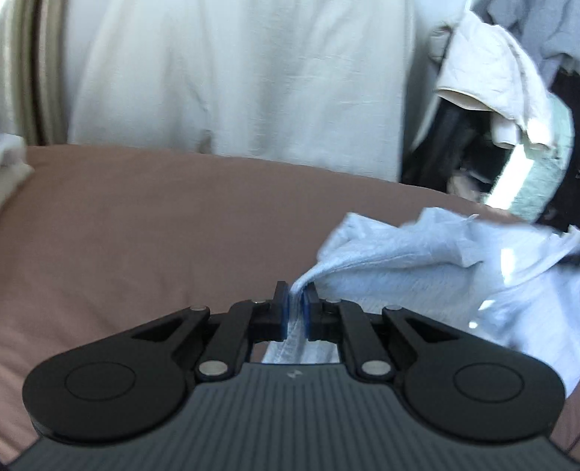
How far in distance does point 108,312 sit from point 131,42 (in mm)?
502

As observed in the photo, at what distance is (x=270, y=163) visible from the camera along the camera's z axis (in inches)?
16.15

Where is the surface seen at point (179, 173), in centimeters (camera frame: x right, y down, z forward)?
(-14.6, -8.1, 33.6)

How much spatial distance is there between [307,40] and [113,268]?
0.512 metres

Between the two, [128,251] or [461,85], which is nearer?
[128,251]

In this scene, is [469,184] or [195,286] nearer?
[195,286]

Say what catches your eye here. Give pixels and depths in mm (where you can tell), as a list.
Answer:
- light blue garment [419,261]
- brown bed cover [140,224]: 254 mm

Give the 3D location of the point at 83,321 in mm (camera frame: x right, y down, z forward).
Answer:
(-161, 66, 163)

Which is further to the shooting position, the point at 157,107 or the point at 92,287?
the point at 157,107

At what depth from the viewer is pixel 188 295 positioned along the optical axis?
21.0cm

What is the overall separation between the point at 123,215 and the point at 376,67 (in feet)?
1.796

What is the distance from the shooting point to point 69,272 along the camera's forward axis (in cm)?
18.8

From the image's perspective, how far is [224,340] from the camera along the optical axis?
7.5 cm

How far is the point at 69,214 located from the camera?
9.24 inches

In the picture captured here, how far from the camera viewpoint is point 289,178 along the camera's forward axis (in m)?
0.386

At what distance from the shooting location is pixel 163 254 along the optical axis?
0.768 ft

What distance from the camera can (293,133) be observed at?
0.531 meters

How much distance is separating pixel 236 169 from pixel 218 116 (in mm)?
170
